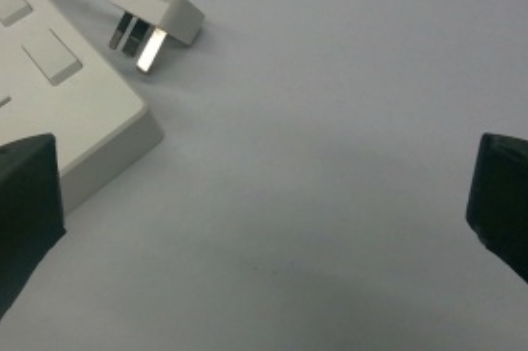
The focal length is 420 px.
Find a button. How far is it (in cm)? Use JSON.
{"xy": [50, 54], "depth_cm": 16.9}
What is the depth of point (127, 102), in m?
0.15
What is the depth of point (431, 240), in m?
0.14
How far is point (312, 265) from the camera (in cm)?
14.4
